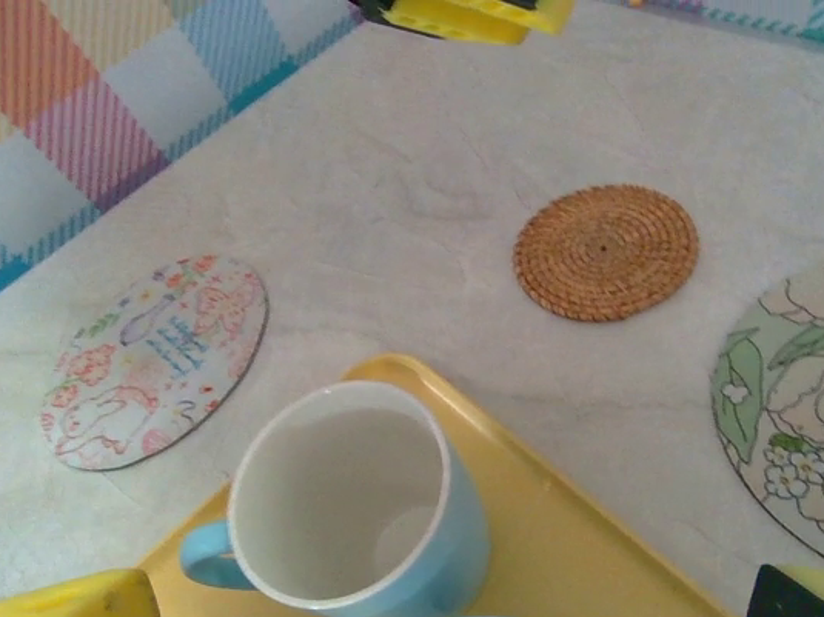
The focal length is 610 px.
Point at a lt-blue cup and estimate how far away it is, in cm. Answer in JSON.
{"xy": [356, 526], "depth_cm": 28.4}
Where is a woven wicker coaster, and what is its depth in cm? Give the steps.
Pixel: (607, 253)
Edges: (524, 287), (689, 217)
Span in the image = sqrt((689 - 524)^2 + (287 - 217)^2) = 179 px
True span ≈ 10.6 cm
Depth = focal length * true span / span in the image = 610 * 10.6 / 179 = 36.1 cm
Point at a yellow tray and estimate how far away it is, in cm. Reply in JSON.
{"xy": [569, 573], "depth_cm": 26.9}
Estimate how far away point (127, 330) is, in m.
0.458
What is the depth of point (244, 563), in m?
0.202
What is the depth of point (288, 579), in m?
0.215
